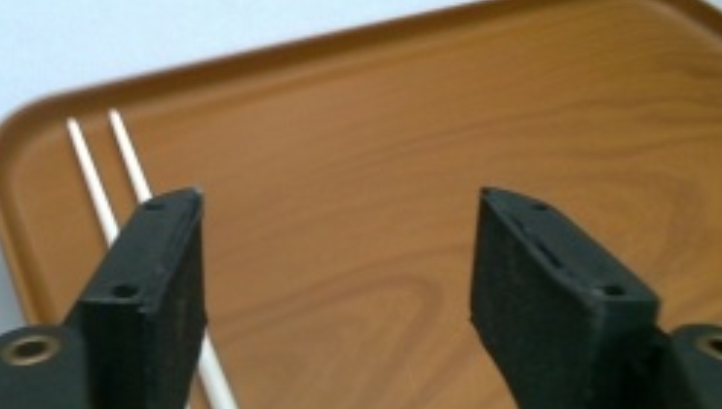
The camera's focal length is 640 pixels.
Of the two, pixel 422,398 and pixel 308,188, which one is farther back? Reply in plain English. Of pixel 422,398 and pixel 308,188, the one with the larger depth is pixel 308,188.
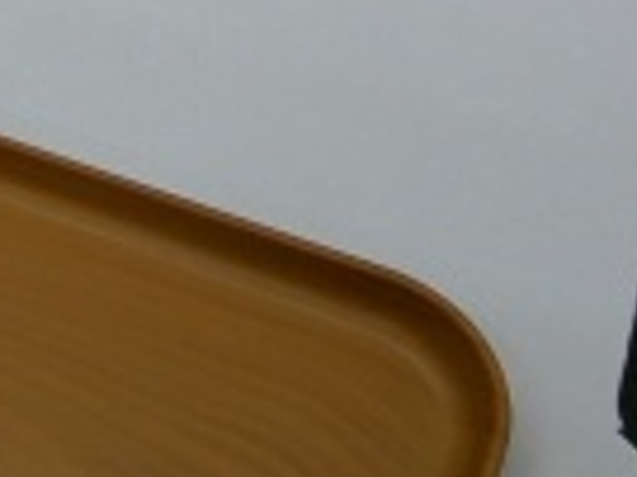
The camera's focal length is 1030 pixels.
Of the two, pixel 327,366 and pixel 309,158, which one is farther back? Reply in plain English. Of pixel 327,366 and pixel 309,158, the one with the larger depth is pixel 309,158.
